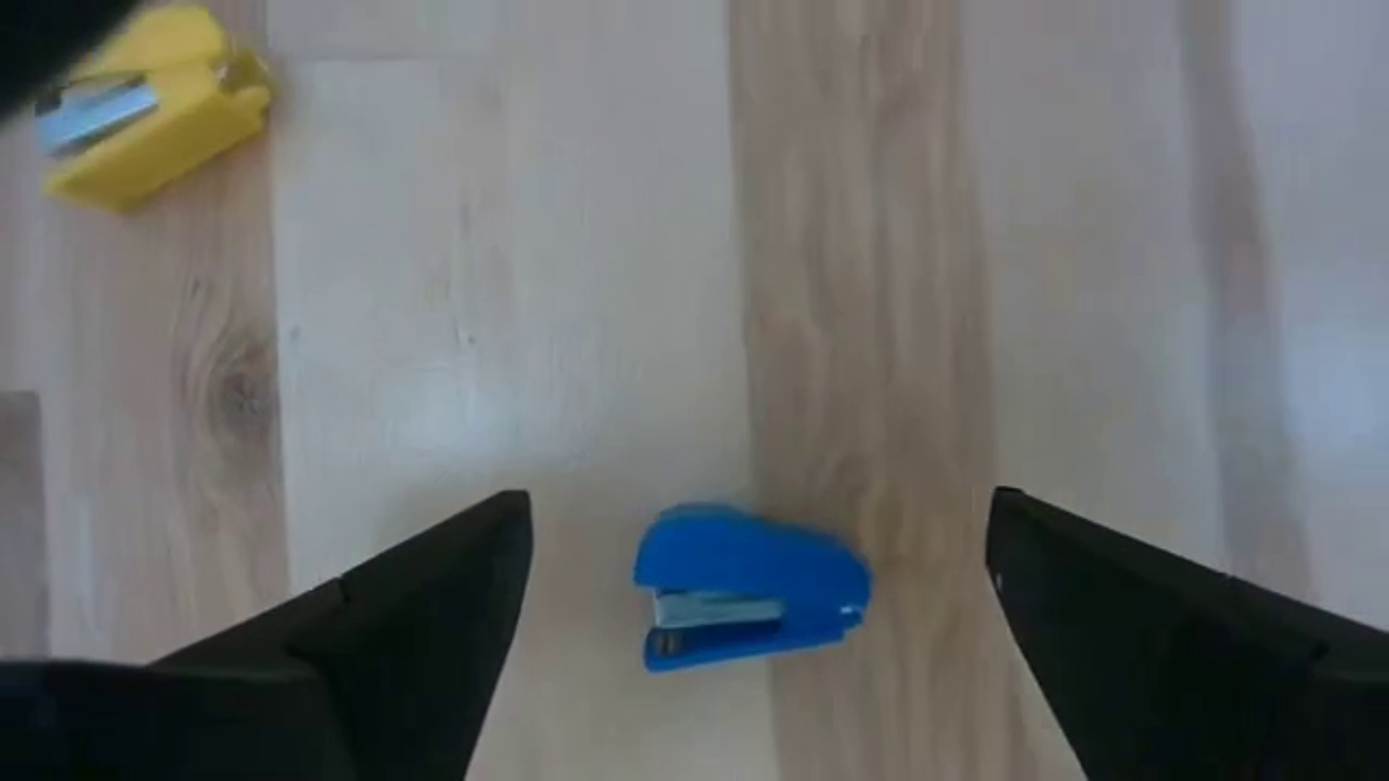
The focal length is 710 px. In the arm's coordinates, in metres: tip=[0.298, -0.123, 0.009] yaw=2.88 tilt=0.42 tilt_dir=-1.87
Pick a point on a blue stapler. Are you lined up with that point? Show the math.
Blue stapler: at (760, 584)
Going straight down, the gripper lands at: (757, 513)
Gap right in the picture: about 0.000 m
Gap up in the picture: about -0.010 m
Picture right, in the arm's axes = (cos(yaw), sin(yaw)) = (cos(2.88), sin(2.88)) = (-0.966, 0.259)
Picture up, in the arm's axes = (-sin(yaw), cos(yaw)) = (-0.259, -0.966)
Move = gap right * picture right + gap up * picture up = 0.000 * (-0.966, 0.259) + (-0.010) * (-0.259, -0.966) = (0.003, 0.010) m
New position = tip + move = (0.298, -0.123) + (0.003, 0.010) = (0.301, -0.113) m
Distance to move = sqrt(0.003^2 + 0.010^2) = 0.010 m
Lined up (within 0.02 m)? 0.010 < 0.02, so yes
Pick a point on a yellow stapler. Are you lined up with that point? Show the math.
Yellow stapler: at (161, 98)
Going straight down, the gripper lands at: (757, 513)
Gap right in the picture: about -0.099 m
Gap up in the picture: about 0.070 m
Picture right, in the arm's axes = (cos(yaw), sin(yaw)) = (cos(2.88), sin(2.88)) = (-0.966, 0.259)
Picture up, in the arm's axes = (-sin(yaw), cos(yaw)) = (-0.259, -0.966)
Move = gap right * picture right + gap up * picture up = -0.099 * (-0.966, 0.259) + 0.070 * (-0.259, -0.966) = (0.078, -0.093) m
New position = tip + move = (0.298, -0.123) + (0.078, -0.093) = (0.376, -0.216) m
Distance to move = sqrt(0.078^2 + (-0.093)^2) = 0.121 m
Lined up (within 0.02 m)? 0.121 >= 0.02, so no
